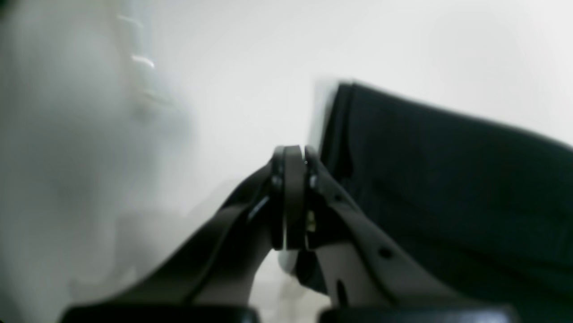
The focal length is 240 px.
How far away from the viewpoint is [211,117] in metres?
0.204

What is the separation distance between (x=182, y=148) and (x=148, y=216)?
0.204ft

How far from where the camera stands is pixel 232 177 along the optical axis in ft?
0.669

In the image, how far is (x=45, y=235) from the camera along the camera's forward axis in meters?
0.198

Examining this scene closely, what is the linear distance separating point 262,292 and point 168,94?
187mm

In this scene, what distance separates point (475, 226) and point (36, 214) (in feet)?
1.238

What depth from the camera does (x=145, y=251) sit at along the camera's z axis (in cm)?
20.0

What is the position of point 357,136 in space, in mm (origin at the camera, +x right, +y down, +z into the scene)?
(57, -24, 209)

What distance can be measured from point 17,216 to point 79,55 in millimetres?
144

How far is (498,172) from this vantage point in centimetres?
21.5

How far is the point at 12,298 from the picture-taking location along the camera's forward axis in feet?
0.645

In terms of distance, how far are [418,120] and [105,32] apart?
276 mm

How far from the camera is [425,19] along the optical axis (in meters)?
0.213

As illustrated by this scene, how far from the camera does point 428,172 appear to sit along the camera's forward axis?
0.698ft

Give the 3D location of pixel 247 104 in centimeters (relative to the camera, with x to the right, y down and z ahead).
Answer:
(-3.7, -5.0, 20.6)

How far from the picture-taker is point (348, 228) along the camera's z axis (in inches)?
2.85

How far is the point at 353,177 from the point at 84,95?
0.235 meters

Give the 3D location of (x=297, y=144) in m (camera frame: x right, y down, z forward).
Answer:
(0.005, -0.017, 0.206)
